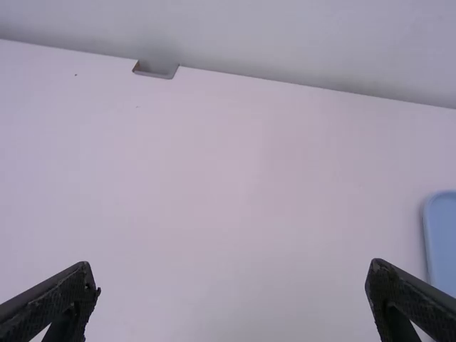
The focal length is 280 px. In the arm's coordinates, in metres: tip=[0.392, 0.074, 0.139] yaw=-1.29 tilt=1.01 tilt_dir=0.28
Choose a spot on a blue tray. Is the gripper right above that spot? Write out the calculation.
Blue tray: at (439, 211)
Going straight down, the gripper lands at: (232, 321)
Error right in the image ≈ 0.217 m
Error up in the image ≈ 0.099 m
Image right, in the arm's axes = (cos(yaw), sin(yaw)) = (cos(-1.29), sin(-1.29)) = (0.277, -0.961)
Image up, in the arm's axes = (-sin(yaw), cos(yaw)) = (0.961, 0.277)
Move = error right × image right + error up × image up = 0.217 × (0.277, -0.961) + 0.099 × (0.961, 0.277) = (0.155, -0.181) m
New position = tip + move = (0.392, 0.074) + (0.155, -0.181) = (0.547, -0.107) m
Length of the move = √(0.155² + (-0.181)²) = 0.238 m
Lined up (within 0.02 m)? 0.238 ≥ 0.02, so no
